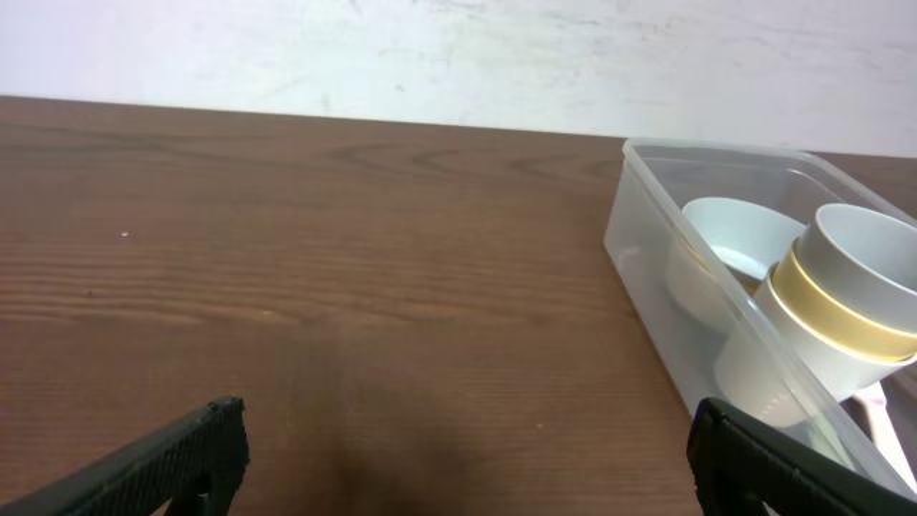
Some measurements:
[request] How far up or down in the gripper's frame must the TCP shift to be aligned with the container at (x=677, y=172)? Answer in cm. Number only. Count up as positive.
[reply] -3.3
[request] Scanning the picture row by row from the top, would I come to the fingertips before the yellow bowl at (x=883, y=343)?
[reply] nope
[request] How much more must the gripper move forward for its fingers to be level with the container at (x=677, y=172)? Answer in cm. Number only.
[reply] 31.1
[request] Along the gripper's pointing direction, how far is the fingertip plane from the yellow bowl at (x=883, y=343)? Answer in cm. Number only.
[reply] 11.0
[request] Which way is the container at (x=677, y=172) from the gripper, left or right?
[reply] right
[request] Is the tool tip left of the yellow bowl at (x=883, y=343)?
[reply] yep
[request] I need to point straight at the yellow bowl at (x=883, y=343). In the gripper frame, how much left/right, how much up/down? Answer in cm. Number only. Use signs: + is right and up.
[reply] 20.3, -6.1
